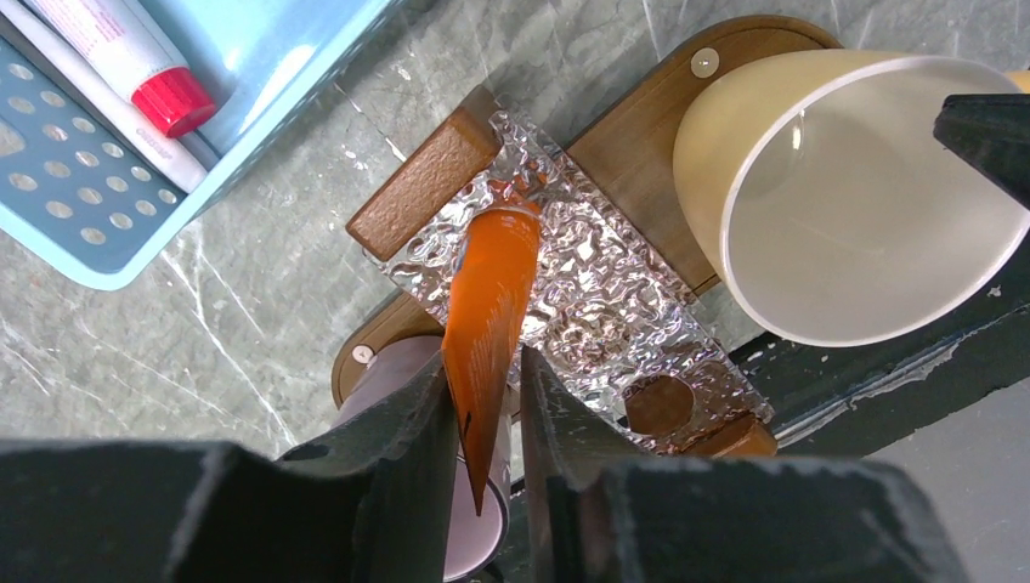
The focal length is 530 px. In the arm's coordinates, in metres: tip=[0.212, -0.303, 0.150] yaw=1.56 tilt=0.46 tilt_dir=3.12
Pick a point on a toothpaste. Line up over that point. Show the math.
Toothpaste: pixel (487, 304)
Where the gripper would land: (502, 218)
Offset right in the image ≈ 0.000 m
Offset up in the image ≈ 0.021 m, ignoring height (the point only appears below the landing spot because of the viewpoint)
Image right, in the arm's axes = (cos(yaw), sin(yaw)) = (cos(1.56), sin(1.56)) = (0.011, 1.000)
Image up, in the arm's axes = (-sin(yaw), cos(yaw)) = (-1.000, 0.011)
Move = offset right * image right + offset up * image up = 0.000 * (0.011, 1.000) + 0.021 * (-1.000, 0.011) = (-0.021, 0.000) m
New position = tip + move = (0.212, -0.303) + (-0.021, 0.000) = (0.191, -0.303) m
Distance to move = sqrt((-0.021)^2 + 0.000^2) = 0.021 m
Lined up before moving (within 0.02 m)? 0.021 >= 0.02, so no
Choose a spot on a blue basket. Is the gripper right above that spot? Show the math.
Blue basket: pixel (74, 182)
Where the gripper would land: (502, 218)
Offset right in the image ≈ -0.180 m
Offset up in the image ≈ 0.028 m
Image right, in the arm's axes = (cos(yaw), sin(yaw)) = (cos(1.56), sin(1.56)) = (0.011, 1.000)
Image up, in the arm's axes = (-sin(yaw), cos(yaw)) = (-1.000, 0.011)
Move = offset right * image right + offset up * image up = -0.180 * (0.011, 1.000) + 0.028 * (-1.000, 0.011) = (-0.030, -0.180) m
New position = tip + move = (0.212, -0.303) + (-0.030, -0.180) = (0.182, -0.483) m
Distance to move = sqrt((-0.030)^2 + (-0.180)^2) = 0.182 m
Lined up (within 0.02 m)? 0.182 >= 0.02, so no
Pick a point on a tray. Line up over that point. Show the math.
Tray: pixel (632, 146)
Where the gripper would land: (502, 218)
Offset right in the image ≈ 0.058 m
Offset up in the image ≈ 0.042 m
Image right, in the arm's axes = (cos(yaw), sin(yaw)) = (cos(1.56), sin(1.56)) = (0.011, 1.000)
Image up, in the arm's axes = (-sin(yaw), cos(yaw)) = (-1.000, 0.011)
Move = offset right * image right + offset up * image up = 0.058 * (0.011, 1.000) + 0.042 * (-1.000, 0.011) = (-0.041, 0.058) m
New position = tip + move = (0.212, -0.303) + (-0.041, 0.058) = (0.171, -0.245) m
Distance to move = sqrt((-0.041)^2 + 0.058^2) = 0.071 m
Lined up before moving (within 0.02 m)? 0.071 >= 0.02, so no
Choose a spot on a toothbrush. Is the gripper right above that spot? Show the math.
Toothbrush: pixel (146, 145)
Where the gripper would land: (502, 218)
Offset right in the image ≈ -0.165 m
Offset up in the image ≈ 0.039 m
Image right, in the arm's axes = (cos(yaw), sin(yaw)) = (cos(1.56), sin(1.56)) = (0.011, 1.000)
Image up, in the arm's axes = (-sin(yaw), cos(yaw)) = (-1.000, 0.011)
Move = offset right * image right + offset up * image up = -0.165 * (0.011, 1.000) + 0.039 * (-1.000, 0.011) = (-0.041, -0.165) m
New position = tip + move = (0.212, -0.303) + (-0.041, -0.165) = (0.171, -0.468) m
Distance to move = sqrt((-0.041)^2 + (-0.165)^2) = 0.170 m
Lined up (within 0.02 m)? 0.170 >= 0.02, so no
